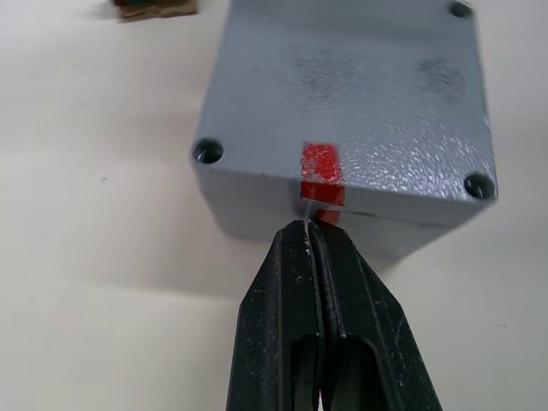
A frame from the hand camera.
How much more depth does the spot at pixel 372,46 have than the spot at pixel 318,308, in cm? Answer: 3.6 cm
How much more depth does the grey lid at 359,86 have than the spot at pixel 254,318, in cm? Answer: 3.2 cm
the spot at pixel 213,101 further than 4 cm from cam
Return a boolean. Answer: true
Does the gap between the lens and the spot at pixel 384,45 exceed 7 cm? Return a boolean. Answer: true
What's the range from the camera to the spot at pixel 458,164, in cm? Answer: 8.4 cm
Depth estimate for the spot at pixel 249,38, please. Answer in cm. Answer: 9.8 cm
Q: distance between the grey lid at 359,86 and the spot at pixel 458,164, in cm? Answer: 3.4 cm
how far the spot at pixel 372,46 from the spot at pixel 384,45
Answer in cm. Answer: 0.4 cm
